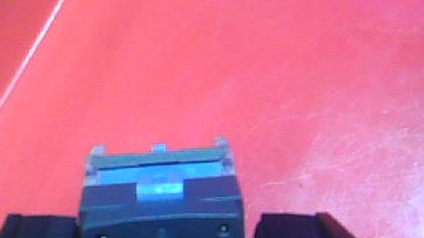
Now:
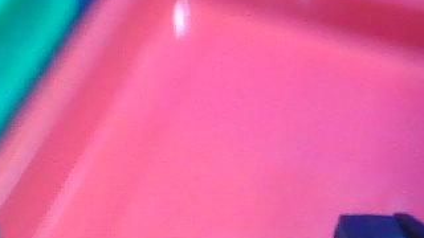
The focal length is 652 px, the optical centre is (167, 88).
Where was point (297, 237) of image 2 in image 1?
[342, 74]
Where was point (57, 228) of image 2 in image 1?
[37, 70]
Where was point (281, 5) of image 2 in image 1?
out of view
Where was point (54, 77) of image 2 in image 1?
out of view
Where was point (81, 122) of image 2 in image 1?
out of view
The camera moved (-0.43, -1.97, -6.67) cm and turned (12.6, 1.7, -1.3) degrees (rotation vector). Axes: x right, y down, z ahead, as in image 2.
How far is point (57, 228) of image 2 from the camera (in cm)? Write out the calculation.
Same point in image 1: (37, 70)
Lens distortion: small
Corrected for the turn = (37, 70) rotated by (-12.6, -1.7, 1.3) degrees = (13, 212)
Disparity in x = 13 − 57 = -44 px
Pixels from centre = 13 − 167 = -154 px
Depth = (focal length × move right − pixels from centre × move ahead) / disparity = (652 × (-0.43) − (-154) × (-6.67)) / (-44) = (-280.36 − 1027.18) / (-44) = -1307.54 / (-44) = 29.7 cm
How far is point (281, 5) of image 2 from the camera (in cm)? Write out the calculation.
Same point in image 1: out of view, so can't triangulate
Estimated depth ≈ 34.6 cm
